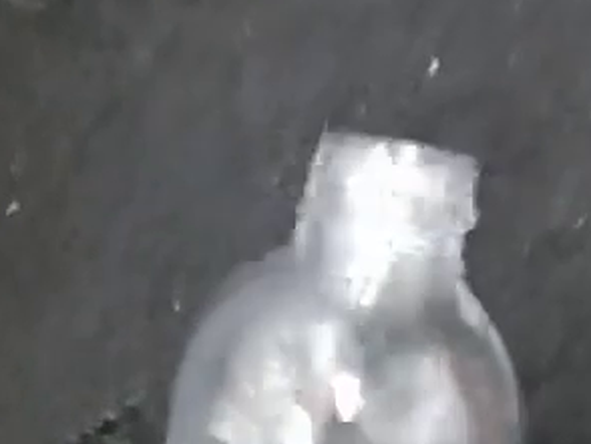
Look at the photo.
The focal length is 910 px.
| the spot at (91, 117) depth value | 4.9in |
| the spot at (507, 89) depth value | 5.0in |
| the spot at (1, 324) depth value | 5.2in |
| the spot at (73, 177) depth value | 5.0in |
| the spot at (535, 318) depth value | 5.4in |
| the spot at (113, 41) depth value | 4.7in |
